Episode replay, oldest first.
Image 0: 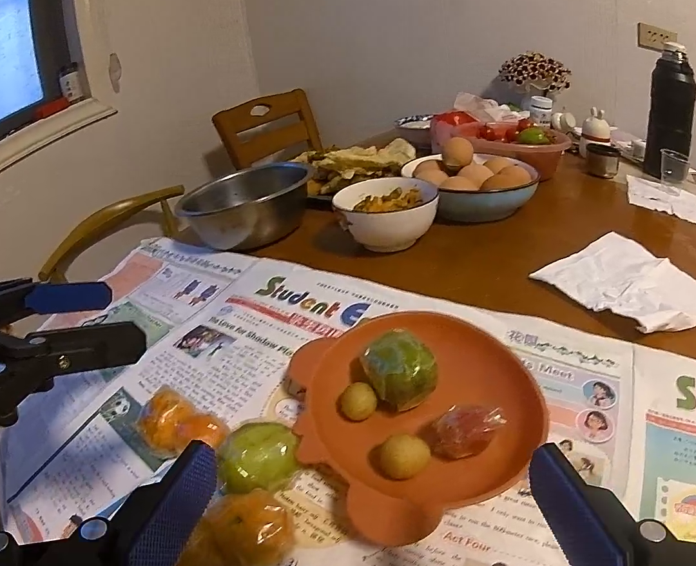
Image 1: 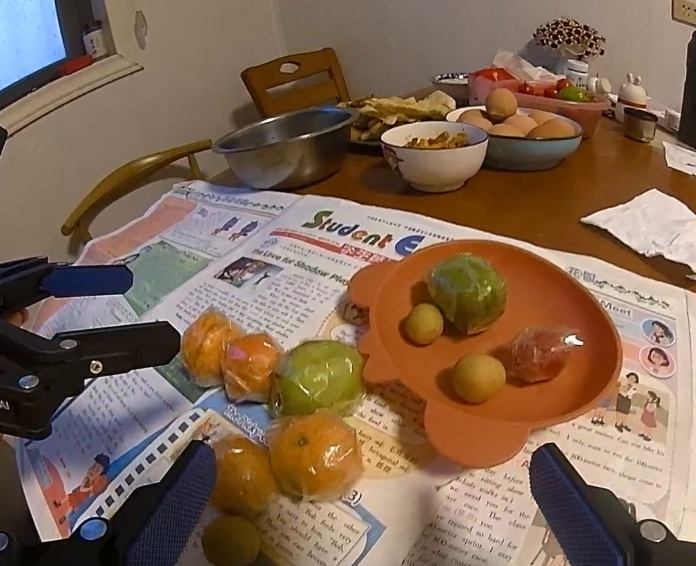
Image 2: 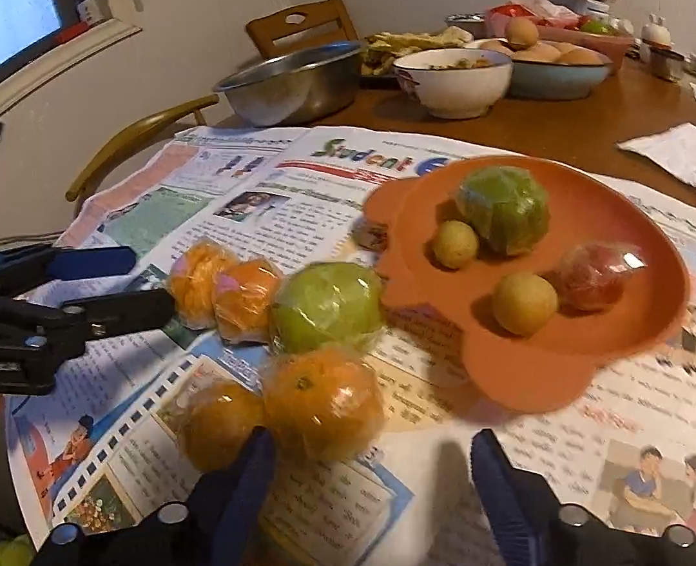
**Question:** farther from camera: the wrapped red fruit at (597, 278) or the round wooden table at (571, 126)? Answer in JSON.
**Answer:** {"answer": "round wooden table"}

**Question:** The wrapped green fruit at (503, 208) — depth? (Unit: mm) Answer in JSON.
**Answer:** {"answer_mm": 170}

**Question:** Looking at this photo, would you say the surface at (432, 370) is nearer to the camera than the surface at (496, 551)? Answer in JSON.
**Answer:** {"answer": false}

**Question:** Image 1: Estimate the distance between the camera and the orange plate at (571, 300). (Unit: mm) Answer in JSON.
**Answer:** {"answer_mm": 219}

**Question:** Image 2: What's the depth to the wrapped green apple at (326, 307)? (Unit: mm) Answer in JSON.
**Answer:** {"answer_mm": 147}

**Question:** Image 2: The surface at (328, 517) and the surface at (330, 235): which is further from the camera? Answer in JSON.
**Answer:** {"answer": "surface at (330, 235)"}

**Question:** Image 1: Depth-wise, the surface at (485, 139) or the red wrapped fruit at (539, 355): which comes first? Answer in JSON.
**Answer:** {"answer": "red wrapped fruit at (539, 355)"}

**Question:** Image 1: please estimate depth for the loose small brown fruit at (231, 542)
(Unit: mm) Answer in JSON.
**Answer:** {"answer_mm": 131}

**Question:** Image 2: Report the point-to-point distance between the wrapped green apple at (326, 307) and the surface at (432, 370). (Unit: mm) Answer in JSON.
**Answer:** {"answer_mm": 51}

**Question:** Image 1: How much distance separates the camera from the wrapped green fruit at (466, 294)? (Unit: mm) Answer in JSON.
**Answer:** {"answer_mm": 211}

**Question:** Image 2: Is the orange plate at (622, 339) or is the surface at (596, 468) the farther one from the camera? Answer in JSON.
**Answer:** {"answer": "orange plate at (622, 339)"}

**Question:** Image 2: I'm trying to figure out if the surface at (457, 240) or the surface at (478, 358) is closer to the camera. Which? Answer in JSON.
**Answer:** {"answer": "surface at (478, 358)"}

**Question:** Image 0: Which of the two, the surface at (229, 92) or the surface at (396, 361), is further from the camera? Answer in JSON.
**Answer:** {"answer": "surface at (229, 92)"}

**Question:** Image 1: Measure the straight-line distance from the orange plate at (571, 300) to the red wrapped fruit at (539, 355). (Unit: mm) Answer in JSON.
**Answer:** {"answer_mm": 66}

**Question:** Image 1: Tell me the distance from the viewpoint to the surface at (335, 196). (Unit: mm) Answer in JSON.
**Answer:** {"answer_mm": 434}

